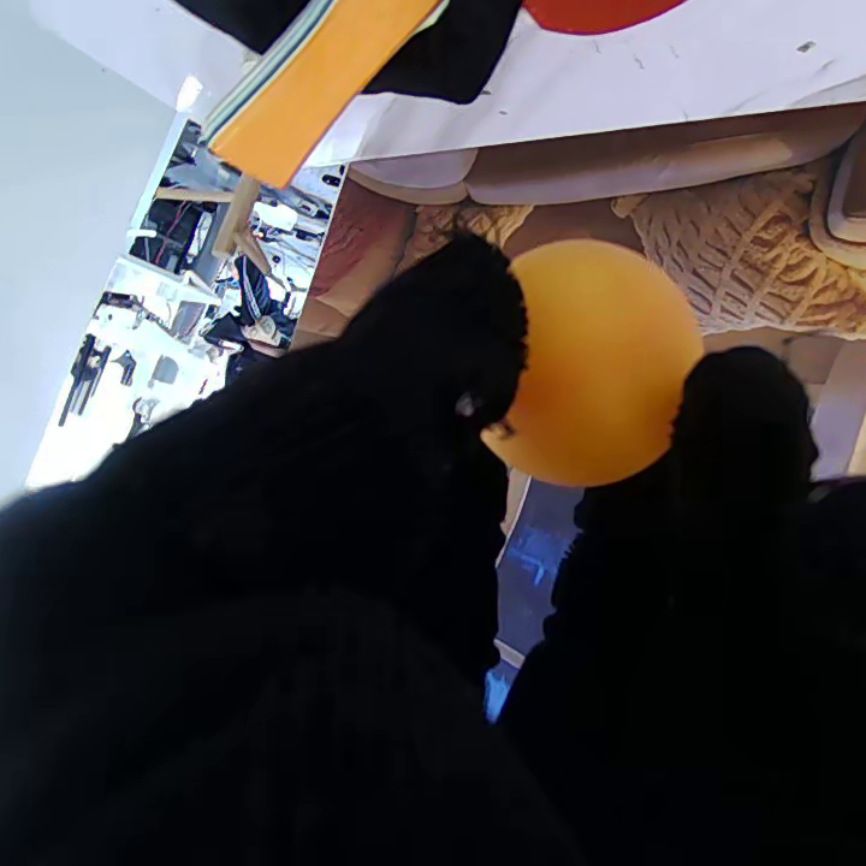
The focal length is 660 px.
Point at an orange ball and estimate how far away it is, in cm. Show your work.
Position in the image: (611, 320)
Edge pixels: (578, 485), (617, 246)
Size in pixels = sqrt((617 - 578)^2 + (485 - 246)^2) = 242 px
True size: about 4.2 cm
Depth = focal length * true size / size in pixels = 660 * 4.2 / 242 = 11.5 cm
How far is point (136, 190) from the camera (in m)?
1.10
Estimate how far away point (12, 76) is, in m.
0.91
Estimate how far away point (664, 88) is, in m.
0.50
